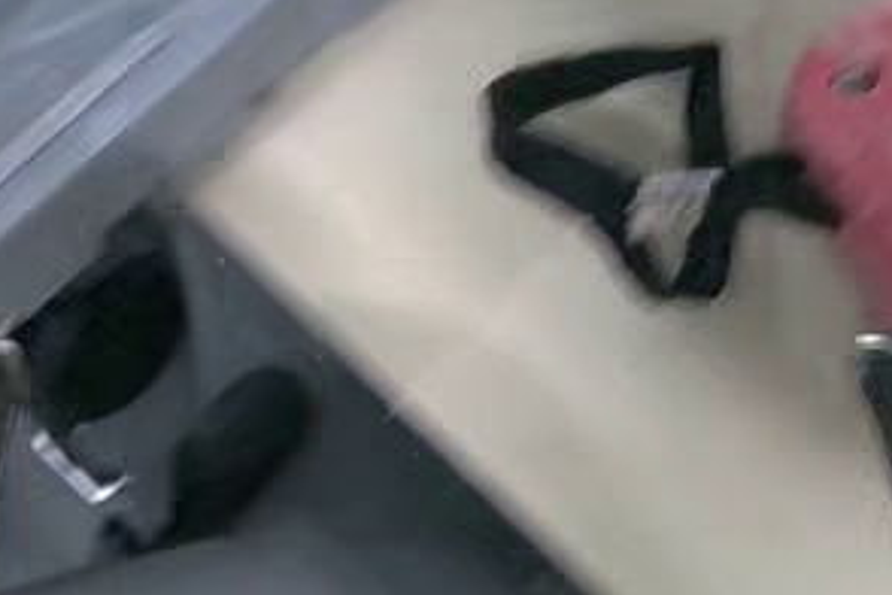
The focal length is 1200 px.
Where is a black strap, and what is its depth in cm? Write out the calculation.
Pixel: (763, 183)
Opposite edges: (571, 58), (729, 265)
Span in the image = √((729 - 571)² + (265 - 58)²) = 260 px
Actual span ≈ 3.2 cm
Depth = focal length · actual span / span in the image = 1200 · 3.2 / 260 = 14.8 cm
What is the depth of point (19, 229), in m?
0.137
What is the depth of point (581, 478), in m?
0.133
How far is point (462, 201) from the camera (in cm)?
14.7
